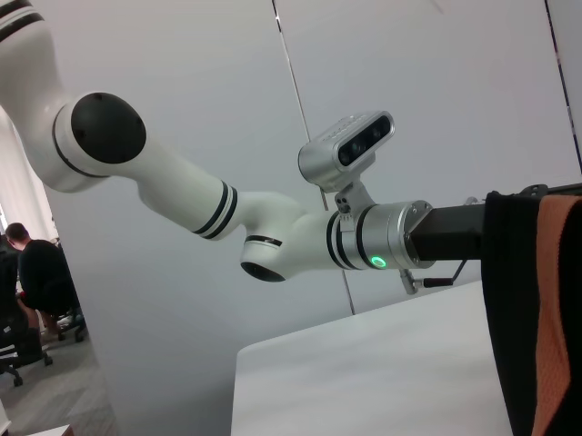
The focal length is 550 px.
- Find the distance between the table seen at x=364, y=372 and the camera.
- approx. 62.1 centimeters
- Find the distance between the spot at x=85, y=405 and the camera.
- approx. 260.4 centimeters
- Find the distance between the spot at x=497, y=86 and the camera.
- approx. 85.0 centimeters
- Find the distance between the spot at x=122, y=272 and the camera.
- approx. 81.2 centimeters
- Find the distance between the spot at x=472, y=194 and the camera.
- approx. 86.4 centimeters
